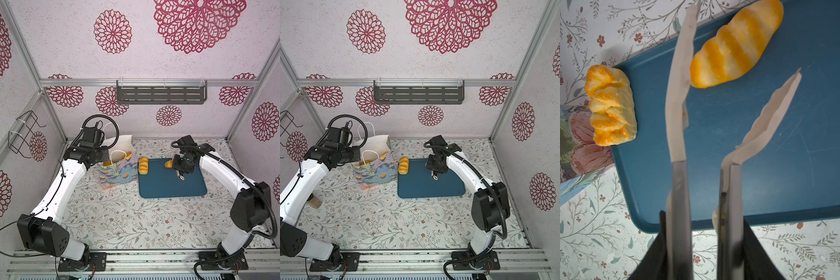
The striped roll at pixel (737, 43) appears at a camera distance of 0.177 metres.
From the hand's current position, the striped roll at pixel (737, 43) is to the right.
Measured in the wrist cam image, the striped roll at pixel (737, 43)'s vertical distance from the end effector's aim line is 0.096 metres up.
